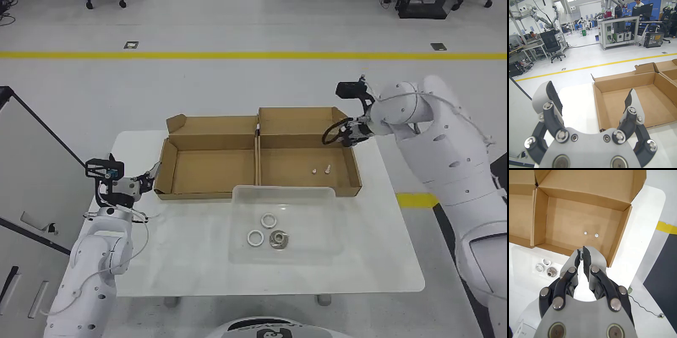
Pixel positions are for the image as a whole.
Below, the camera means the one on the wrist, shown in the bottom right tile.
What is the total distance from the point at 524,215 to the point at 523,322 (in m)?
0.550

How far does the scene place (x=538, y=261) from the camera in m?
0.383

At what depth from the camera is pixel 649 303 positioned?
129.3cm

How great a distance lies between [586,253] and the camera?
0.386 ft

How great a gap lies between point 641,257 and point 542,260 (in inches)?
18.47

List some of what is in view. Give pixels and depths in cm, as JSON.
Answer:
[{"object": "metal flanged bushing", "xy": [551, 271], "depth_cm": 37.0}, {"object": "small threaded bolt", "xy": [580, 255], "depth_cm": 12.6}]

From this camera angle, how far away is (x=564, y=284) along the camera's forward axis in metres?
0.071

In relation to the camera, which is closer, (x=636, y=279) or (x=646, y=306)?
(x=636, y=279)

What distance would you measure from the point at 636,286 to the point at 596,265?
53.89 inches

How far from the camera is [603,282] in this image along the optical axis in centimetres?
7.7

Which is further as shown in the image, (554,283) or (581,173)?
(581,173)

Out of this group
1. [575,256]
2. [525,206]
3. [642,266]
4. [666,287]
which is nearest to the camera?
[575,256]

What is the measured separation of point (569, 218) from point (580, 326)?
333 millimetres

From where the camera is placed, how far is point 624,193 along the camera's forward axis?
0.718ft

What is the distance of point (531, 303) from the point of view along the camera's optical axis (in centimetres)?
47.0

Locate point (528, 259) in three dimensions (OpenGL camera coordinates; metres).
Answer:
(-0.340, -0.028, -0.370)

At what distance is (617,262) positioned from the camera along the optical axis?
345 mm

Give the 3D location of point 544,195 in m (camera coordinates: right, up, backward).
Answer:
(-0.188, 0.226, -0.266)
